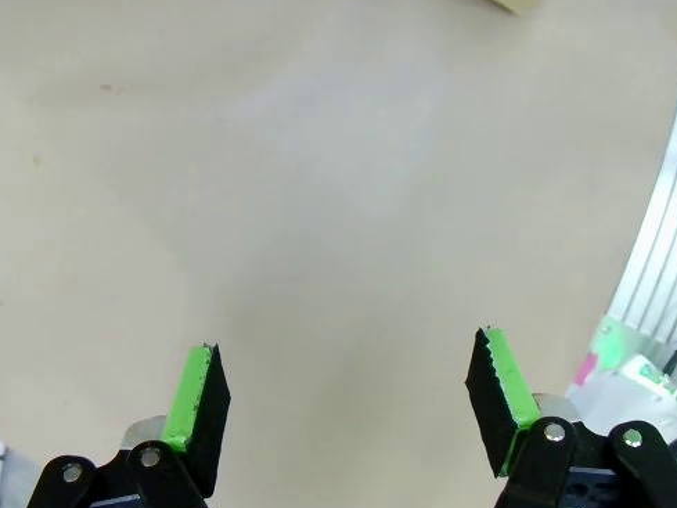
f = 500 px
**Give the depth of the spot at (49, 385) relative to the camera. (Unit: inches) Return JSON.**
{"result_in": 14.0}

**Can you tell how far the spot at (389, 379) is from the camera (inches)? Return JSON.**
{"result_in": 14.7}

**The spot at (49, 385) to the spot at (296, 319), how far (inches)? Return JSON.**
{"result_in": 8.5}

